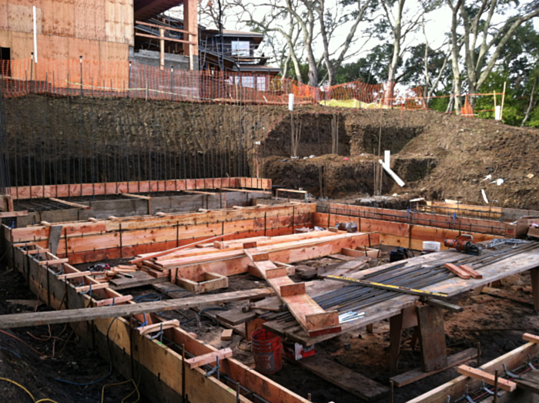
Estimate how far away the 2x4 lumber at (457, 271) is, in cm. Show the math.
Opposite edges: (445, 263), (469, 278)
Actual size: about 33.0 cm
Size in the image = sqrt((469 - 445)^2 + (278 - 263)^2) = 28 px
Focal length: about 450 px
Depth = focal length * actual size / size in the image = 450 * 33.0 / 28 = 530.4 cm
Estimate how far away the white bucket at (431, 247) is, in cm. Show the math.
Opposite edges: (422, 246), (440, 246)
Actual size: about 31.7 cm
Size in the image = 440 - 422 = 18 px
Depth = focal length * actual size / size in the image = 450 * 31.7 / 18 = 792.5 cm
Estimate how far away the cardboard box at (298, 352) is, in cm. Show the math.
Opposite edges: (282, 351), (315, 351)
Actual size: about 35.0 cm
Size in the image = 315 - 282 = 33 px
Depth = focal length * actual size / size in the image = 450 * 35.0 / 33 = 477.3 cm
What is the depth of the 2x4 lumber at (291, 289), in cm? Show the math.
Opposite edges: (279, 291), (305, 287)
Actual size: about 24.3 cm
Size in the image = sqrt((305 - 279)^2 + (291 - 287)^2) = 26 px
Depth = focal length * actual size / size in the image = 450 * 24.3 / 26 = 420.6 cm
